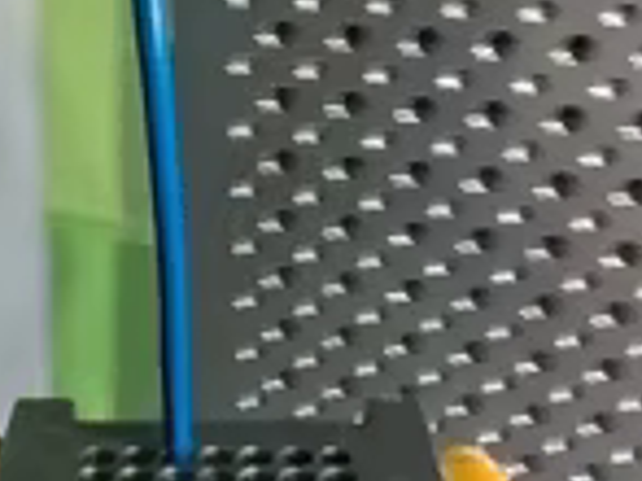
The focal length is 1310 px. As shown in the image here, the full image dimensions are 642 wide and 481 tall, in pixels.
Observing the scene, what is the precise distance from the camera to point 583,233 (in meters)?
0.38

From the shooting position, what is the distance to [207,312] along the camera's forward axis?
0.43m

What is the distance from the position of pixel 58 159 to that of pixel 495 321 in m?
0.14

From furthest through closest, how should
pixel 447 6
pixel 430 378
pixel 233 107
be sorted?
pixel 430 378 > pixel 233 107 > pixel 447 6

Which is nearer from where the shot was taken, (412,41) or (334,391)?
(412,41)

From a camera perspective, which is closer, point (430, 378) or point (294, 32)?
point (294, 32)

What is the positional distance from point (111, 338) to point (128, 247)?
3.9cm

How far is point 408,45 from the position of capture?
1.208 feet

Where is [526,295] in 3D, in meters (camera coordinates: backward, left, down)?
(-0.395, -0.060, 0.016)

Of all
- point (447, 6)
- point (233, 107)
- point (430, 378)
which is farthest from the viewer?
point (430, 378)

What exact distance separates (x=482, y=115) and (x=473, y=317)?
2.54 inches

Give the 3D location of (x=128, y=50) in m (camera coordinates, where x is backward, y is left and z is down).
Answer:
(-0.385, 0.056, -0.056)

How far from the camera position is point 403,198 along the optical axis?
0.39 m

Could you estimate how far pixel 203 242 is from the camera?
413mm

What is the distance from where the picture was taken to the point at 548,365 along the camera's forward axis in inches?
16.09

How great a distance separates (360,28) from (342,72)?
0.01 m

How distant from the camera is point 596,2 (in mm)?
348

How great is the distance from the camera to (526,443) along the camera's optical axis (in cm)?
42.2

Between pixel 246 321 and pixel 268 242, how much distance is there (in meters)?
0.03

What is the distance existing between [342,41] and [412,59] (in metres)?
0.02

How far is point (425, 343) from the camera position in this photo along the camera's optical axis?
1.354 feet

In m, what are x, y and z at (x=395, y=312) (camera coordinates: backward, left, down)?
(-0.409, -0.023, 0.022)
